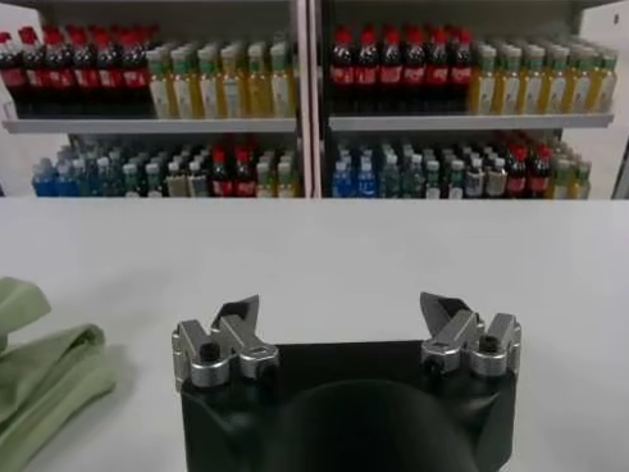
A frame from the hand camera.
the point at (396, 320) distance from lens: 0.33 metres.
the point at (543, 51) distance from viewpoint: 1.20 metres.
the point at (396, 320) → the point at (82, 75) length: 1.35 metres.
the point at (242, 58) / the point at (187, 127) distance: 0.27 metres.
depth to the point at (242, 58): 1.32 metres.
viewer distance to the point at (133, 408): 0.27 metres.
